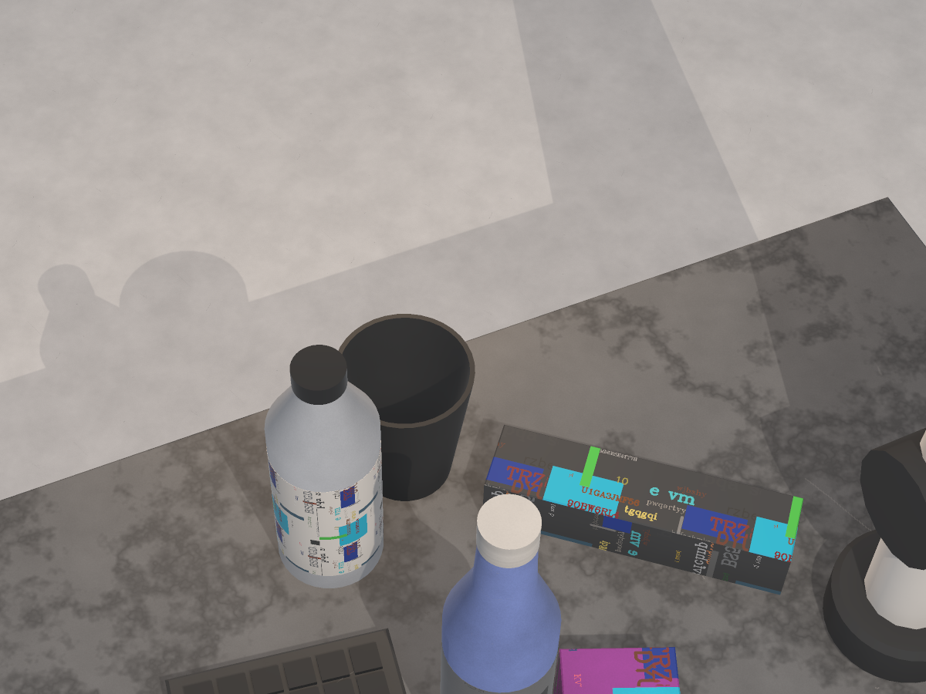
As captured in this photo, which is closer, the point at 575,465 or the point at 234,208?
the point at 575,465

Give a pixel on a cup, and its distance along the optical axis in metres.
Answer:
(413, 390), 1.124 metres

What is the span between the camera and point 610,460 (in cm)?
109.0

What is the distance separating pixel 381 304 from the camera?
6.503 ft

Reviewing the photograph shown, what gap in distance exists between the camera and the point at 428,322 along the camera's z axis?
107.8 centimetres

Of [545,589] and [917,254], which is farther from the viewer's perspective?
[917,254]

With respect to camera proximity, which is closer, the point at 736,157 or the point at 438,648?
the point at 438,648

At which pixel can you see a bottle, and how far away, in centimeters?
[501, 609], 87.5 centimeters

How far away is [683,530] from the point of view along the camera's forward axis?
41.82 inches

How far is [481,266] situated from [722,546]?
0.990 metres

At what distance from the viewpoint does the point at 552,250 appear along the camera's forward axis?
203.4cm

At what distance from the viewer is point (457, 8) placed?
226.5 centimetres

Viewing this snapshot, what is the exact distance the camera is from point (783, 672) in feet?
3.455

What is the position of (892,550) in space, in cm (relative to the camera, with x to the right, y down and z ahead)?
(22.9, 10.8, 96.9)

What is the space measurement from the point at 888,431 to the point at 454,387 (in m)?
0.284

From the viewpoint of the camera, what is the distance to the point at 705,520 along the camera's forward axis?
41.98 inches

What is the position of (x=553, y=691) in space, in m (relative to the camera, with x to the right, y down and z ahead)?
(0.052, 0.197, 1.041)

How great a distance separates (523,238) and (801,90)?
1.364 ft

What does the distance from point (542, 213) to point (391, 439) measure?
1.049m
